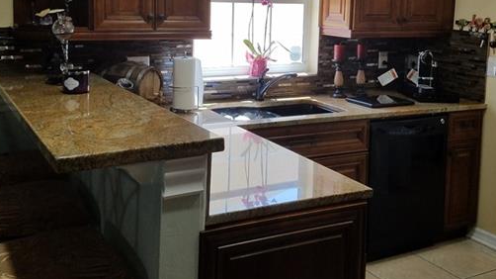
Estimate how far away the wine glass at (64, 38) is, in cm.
276.7
